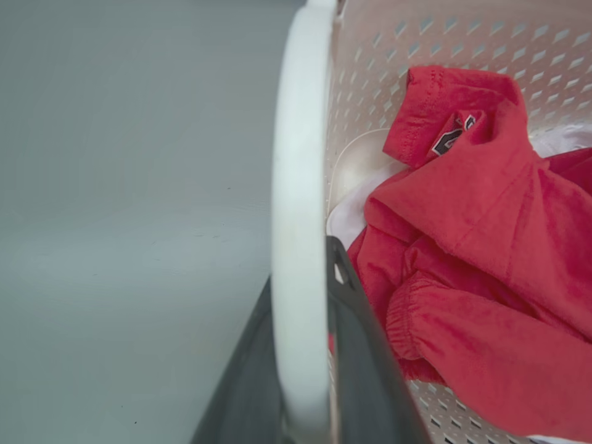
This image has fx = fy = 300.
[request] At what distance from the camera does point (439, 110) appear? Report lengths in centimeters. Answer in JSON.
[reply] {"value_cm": 17.1}
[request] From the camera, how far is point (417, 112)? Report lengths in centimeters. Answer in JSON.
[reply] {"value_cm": 17.5}
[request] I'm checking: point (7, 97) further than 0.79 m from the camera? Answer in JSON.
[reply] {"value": false}
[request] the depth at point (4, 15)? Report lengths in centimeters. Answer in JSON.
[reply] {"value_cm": 33.0}
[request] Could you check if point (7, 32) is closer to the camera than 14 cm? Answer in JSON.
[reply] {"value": false}
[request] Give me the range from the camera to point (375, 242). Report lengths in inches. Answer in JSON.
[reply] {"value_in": 7.3}
